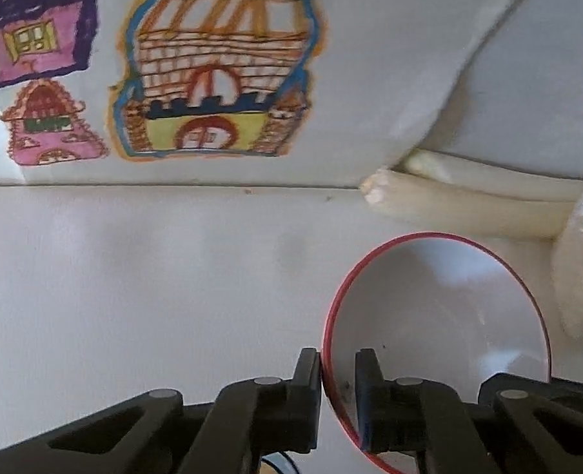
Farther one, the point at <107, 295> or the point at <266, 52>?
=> point at <107, 295>
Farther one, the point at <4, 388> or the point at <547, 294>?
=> point at <547, 294>
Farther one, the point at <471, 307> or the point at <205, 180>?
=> point at <205, 180>
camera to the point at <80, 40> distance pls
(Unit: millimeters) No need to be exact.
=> 156
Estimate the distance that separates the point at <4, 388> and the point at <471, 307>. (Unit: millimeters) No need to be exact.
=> 202
